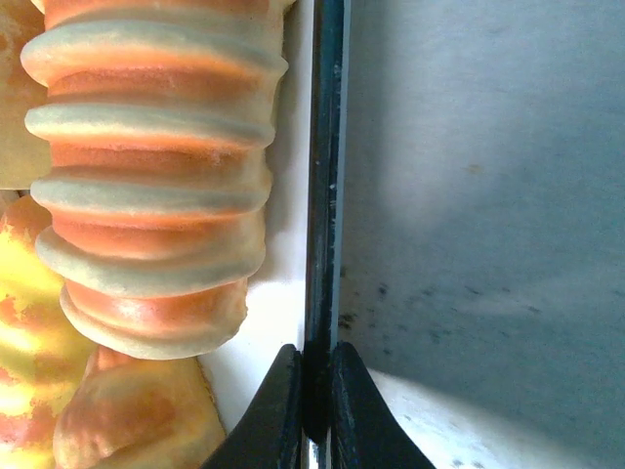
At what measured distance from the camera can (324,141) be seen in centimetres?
8.6

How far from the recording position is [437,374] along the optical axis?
0.091 meters

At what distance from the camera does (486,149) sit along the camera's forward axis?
81 mm

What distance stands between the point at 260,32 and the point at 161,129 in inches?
1.32

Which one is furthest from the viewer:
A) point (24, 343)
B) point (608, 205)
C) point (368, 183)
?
point (24, 343)

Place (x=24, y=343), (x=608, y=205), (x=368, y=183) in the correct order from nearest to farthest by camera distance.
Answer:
(x=608, y=205) < (x=368, y=183) < (x=24, y=343)

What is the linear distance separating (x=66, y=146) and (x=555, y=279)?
11.6cm

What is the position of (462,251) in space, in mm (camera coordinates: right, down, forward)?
(34, 4, 86)

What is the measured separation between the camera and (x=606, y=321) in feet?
0.240

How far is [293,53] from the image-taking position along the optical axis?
0.106 m

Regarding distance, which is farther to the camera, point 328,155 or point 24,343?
point 24,343

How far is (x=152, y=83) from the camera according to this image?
0.281 ft

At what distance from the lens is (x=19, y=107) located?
0.454 ft

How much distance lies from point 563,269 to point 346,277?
0.049m

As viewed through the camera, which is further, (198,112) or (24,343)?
(24,343)

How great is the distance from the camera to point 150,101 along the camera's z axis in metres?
0.085

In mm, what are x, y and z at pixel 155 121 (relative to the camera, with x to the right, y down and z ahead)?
(-35, -24, 84)

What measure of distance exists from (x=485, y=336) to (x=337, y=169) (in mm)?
50

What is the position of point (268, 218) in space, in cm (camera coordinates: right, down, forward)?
(-1.4, -0.4, 11.8)

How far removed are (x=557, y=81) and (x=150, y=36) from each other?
0.083 meters

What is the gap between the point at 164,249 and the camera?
0.092 meters

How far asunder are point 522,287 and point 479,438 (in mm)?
37

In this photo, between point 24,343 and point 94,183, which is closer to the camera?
point 94,183
